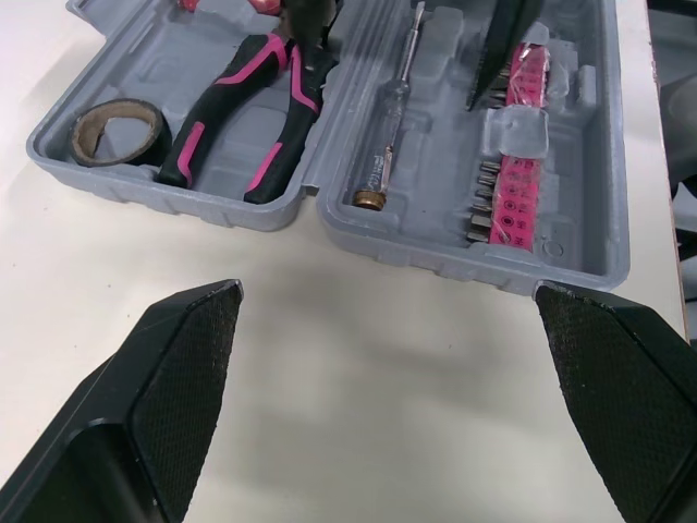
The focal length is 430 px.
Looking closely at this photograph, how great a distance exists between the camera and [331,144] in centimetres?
18.7

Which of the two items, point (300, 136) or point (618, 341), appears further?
point (300, 136)

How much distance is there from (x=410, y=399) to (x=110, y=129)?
178 millimetres

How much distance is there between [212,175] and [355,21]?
118mm

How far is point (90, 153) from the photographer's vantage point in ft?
0.62

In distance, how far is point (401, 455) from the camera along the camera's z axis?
14.2cm

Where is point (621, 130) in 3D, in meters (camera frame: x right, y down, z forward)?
(0.120, -0.058, 0.188)

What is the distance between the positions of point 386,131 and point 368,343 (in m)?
0.10

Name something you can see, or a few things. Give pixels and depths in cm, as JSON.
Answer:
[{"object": "pliers", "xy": [245, 98], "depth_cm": 20.7}, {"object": "tool case", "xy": [436, 245], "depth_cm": 16.0}, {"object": "tape roll", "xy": [114, 131], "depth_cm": 19.7}]

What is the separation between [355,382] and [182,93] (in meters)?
0.16

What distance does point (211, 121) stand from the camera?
0.634ft

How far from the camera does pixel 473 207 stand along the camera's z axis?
18.0 centimetres

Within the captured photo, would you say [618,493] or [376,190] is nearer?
[618,493]

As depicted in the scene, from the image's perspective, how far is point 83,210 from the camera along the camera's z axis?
0.623 feet

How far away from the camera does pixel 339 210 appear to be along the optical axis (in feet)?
0.56

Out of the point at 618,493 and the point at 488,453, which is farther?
the point at 488,453

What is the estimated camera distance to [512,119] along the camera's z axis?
0.20 m

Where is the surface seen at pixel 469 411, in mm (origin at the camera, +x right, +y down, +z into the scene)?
(41, 52, 149)
